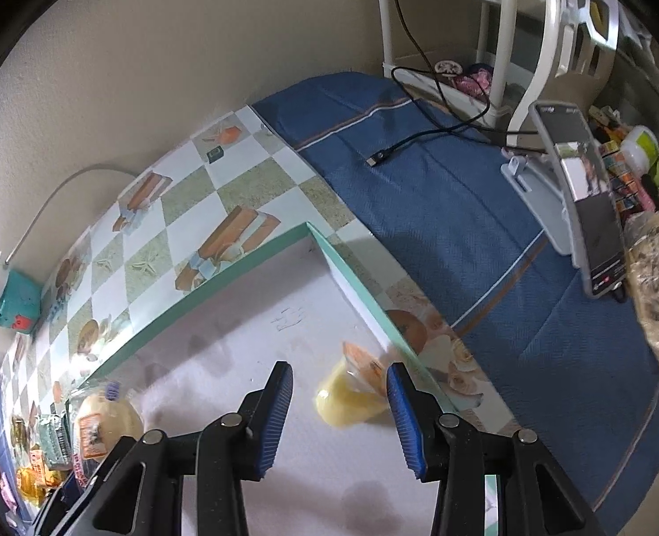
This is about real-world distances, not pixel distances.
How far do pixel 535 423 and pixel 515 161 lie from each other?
23.2cm

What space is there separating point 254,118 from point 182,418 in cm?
32.9

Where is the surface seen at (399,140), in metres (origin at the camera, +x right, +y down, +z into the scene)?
(0.070, -0.131, 0.251)

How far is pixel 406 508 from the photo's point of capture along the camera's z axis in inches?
4.27

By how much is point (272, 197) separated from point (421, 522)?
27.2 centimetres

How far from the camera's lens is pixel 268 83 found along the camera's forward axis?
1.103 feet

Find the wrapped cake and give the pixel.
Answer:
(106, 423)

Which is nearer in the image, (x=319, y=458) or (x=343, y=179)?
(x=319, y=458)

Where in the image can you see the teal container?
(19, 301)

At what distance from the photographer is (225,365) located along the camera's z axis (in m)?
0.169

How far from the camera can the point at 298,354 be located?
0.543 feet

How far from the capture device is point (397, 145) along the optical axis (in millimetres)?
243

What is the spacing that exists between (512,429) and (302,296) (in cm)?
16.9

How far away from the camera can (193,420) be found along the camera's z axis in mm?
152

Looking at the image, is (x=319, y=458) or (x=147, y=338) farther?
(x=147, y=338)

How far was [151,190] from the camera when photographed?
0.283 meters

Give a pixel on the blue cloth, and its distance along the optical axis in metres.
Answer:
[465,233], 0.191 metres

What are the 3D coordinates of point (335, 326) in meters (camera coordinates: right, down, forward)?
(0.004, 0.037, 0.171)

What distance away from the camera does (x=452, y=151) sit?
237 mm

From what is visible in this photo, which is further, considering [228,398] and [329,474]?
[228,398]
